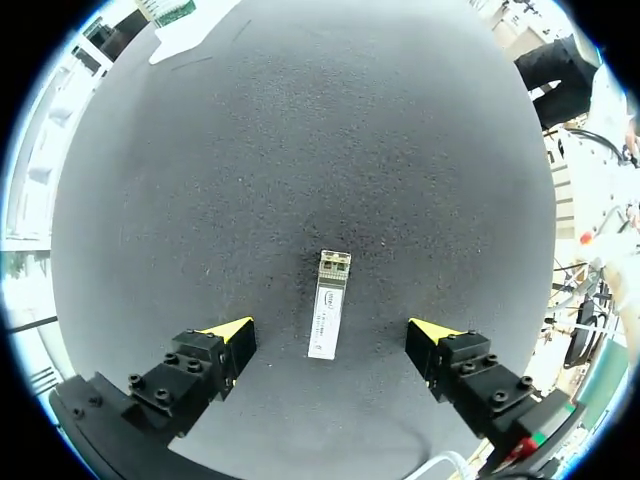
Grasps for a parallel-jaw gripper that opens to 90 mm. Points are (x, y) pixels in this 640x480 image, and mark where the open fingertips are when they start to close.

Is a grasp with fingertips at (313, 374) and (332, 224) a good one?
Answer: Yes

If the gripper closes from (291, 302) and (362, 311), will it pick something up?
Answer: Yes

